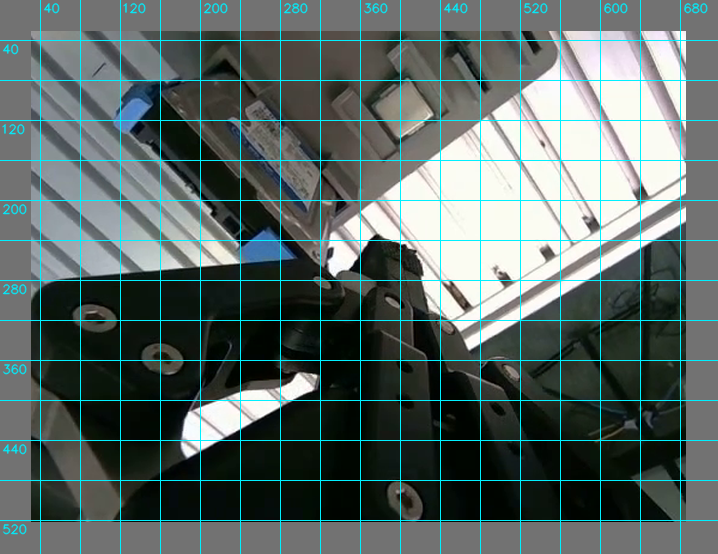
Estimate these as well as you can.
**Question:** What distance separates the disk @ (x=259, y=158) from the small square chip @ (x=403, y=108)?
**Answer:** Roughly 0.129 metres in a straight line.

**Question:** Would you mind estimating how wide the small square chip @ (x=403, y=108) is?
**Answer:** That'd be about 0.031 metres.

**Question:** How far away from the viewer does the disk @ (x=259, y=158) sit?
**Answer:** About 0.235 metres from the camera.

